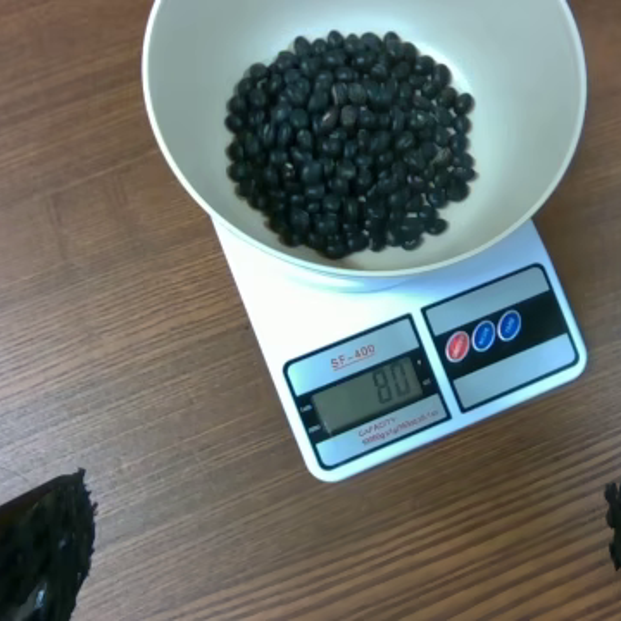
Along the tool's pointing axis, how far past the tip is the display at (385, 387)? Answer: ~15.8cm
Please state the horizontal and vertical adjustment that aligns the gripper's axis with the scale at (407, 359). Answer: Right: 2.0cm, down: 6.9cm
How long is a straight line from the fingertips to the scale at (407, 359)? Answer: ~18.0cm
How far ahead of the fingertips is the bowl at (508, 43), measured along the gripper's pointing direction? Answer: ~20.8cm
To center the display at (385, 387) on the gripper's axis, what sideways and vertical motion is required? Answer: Right: 0.9cm, down: 8.0cm
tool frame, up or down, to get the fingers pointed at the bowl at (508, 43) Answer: Up
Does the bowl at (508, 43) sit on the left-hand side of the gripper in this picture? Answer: Nope
